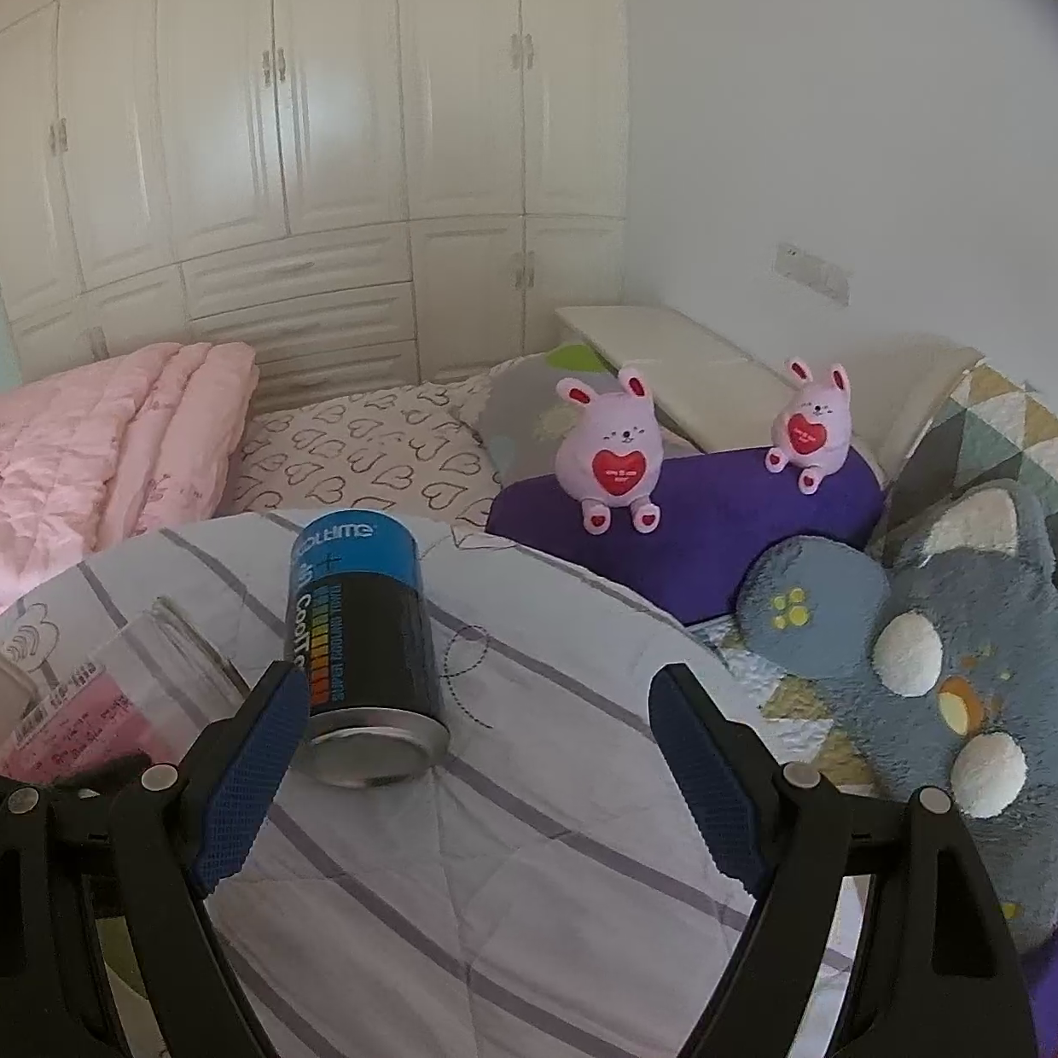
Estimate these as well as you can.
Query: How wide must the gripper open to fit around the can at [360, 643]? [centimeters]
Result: 5.5 centimeters
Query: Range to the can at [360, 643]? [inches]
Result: 7.2 inches
